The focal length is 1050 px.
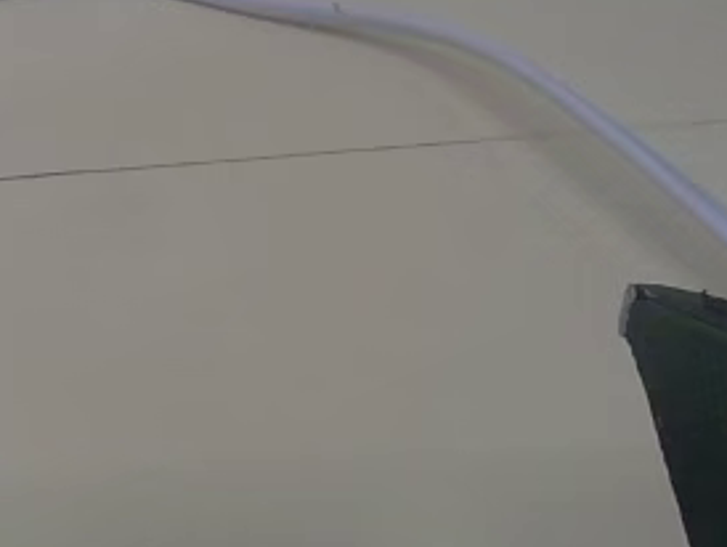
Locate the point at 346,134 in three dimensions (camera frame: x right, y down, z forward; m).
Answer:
(-0.004, -0.029, 0.223)

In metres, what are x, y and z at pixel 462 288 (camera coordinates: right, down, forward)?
(0.017, 0.002, 0.190)

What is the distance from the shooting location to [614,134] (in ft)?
0.682

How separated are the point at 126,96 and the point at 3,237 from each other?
1.89 inches

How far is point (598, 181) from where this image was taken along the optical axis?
20.6cm

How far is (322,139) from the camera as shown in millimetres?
222

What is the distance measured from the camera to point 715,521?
3.58 inches

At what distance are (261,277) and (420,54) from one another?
7.4 centimetres

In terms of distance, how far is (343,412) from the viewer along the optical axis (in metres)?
0.169

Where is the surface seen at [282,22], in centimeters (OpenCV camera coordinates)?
(-2.0, -6.1, 25.3)

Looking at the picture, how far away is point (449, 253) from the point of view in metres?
0.197

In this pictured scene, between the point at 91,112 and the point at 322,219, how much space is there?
6.6 cm

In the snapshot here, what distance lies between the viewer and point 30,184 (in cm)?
21.8

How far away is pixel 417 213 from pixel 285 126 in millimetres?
39

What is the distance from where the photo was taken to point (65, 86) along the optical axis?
9.47 inches

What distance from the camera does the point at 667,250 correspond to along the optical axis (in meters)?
0.193
